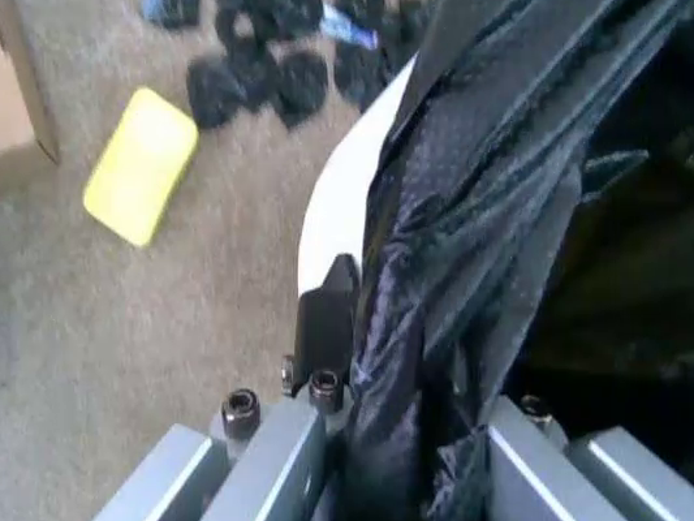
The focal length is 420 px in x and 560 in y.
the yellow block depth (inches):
16.1
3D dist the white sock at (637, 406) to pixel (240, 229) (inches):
not in this picture
